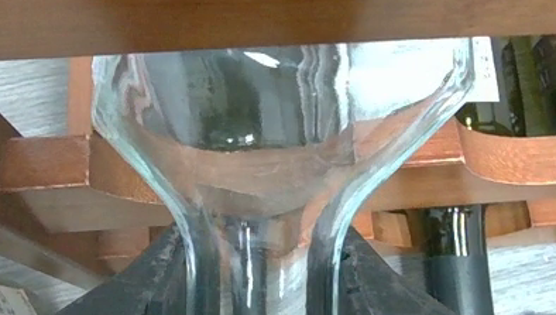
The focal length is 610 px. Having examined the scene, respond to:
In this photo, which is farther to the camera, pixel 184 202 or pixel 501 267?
pixel 501 267

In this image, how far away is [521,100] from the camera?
0.280m

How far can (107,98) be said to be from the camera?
10.5cm

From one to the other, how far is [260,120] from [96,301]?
0.038 m

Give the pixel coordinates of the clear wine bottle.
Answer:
(280, 127)

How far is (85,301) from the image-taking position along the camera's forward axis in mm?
94

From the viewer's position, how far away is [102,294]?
0.098 metres

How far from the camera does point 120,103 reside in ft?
0.334

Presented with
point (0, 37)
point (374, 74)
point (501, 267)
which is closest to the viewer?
point (0, 37)

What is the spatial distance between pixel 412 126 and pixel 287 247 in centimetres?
2.9

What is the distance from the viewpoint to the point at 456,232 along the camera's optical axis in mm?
260

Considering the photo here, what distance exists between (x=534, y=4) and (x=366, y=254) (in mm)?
59

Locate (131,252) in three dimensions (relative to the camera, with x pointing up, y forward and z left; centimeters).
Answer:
(-4.1, 26.4, 6.4)

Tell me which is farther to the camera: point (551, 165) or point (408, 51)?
point (551, 165)

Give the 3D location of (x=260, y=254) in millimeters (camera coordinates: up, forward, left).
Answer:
(-16, 101, 3)

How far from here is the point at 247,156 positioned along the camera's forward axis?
0.316 feet

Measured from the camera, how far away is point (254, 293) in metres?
0.101

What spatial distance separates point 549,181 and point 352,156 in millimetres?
103
